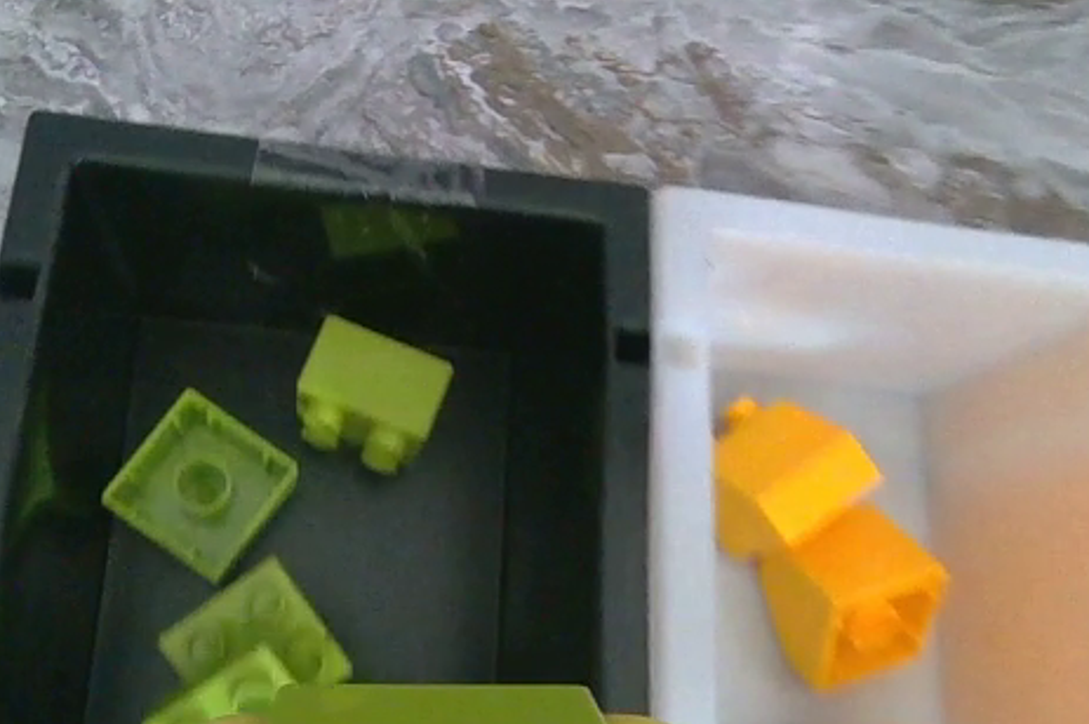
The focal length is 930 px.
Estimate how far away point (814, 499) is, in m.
0.218
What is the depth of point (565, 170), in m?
0.271
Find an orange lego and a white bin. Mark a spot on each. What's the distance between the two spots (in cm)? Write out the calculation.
Orange lego: pixel (857, 595), depth: about 21.5 cm
White bin: pixel (991, 360), depth: about 23.0 cm
Difference in the image plane: about 7.0 cm
Depth difference = 23.0 - 21.5 = 1.5 cm
Distance = sqrt(difference in the image plane^2 + depth difference^2) = sqrt(7.0^2 + 1.5^2) = 7.2 cm
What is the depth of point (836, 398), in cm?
26.0
